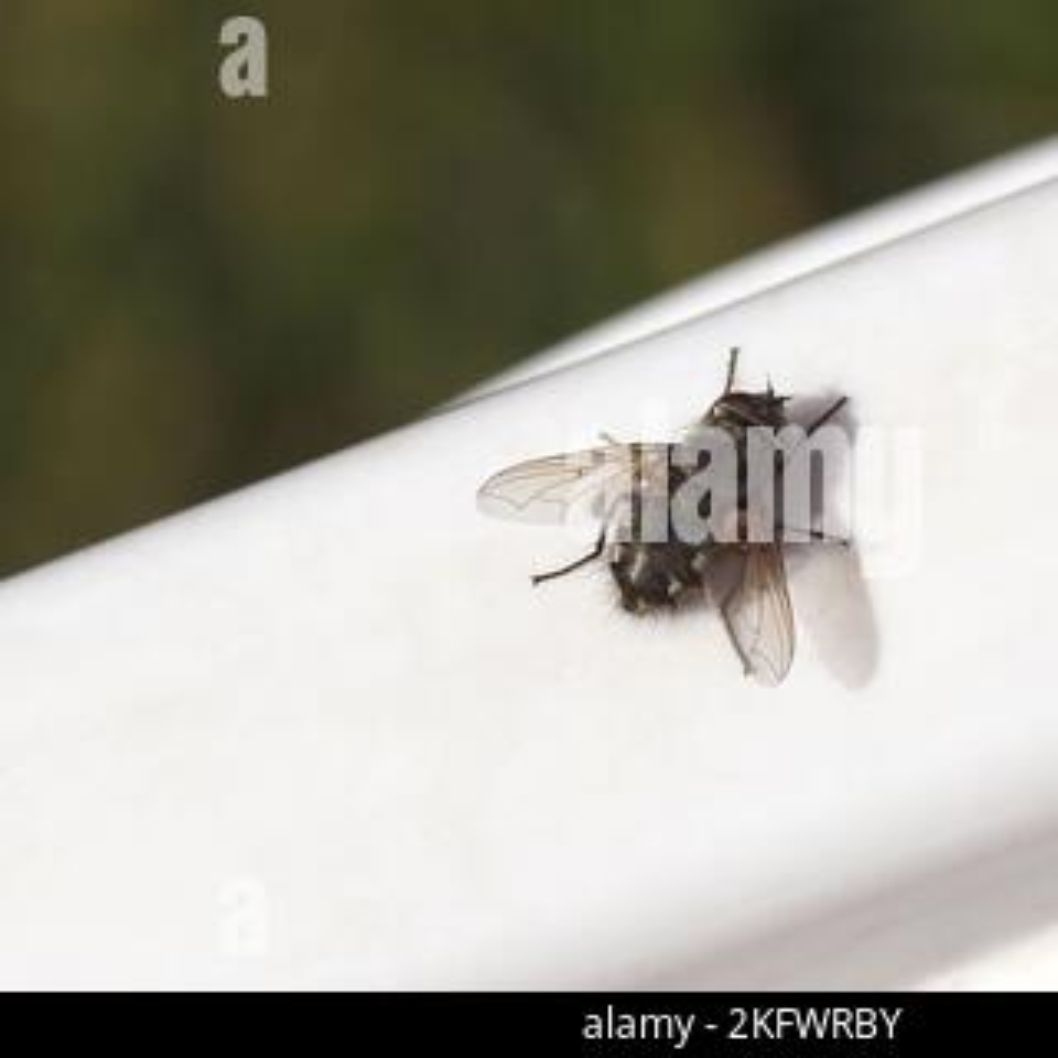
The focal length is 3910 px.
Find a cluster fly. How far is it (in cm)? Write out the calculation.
Location: (666, 530)
Opposite edges: (497, 474), (831, 537)
Span in the image = √((831 - 497)² + (537 - 474)²) = 340 px
Actual span ≈ 1.2 cm
Depth = focal length × actual span / span in the image = 3910 × 1.2 / 340 = 13.8 cm
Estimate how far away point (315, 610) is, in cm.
12.9
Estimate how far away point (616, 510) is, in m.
0.141
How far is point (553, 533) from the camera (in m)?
0.129
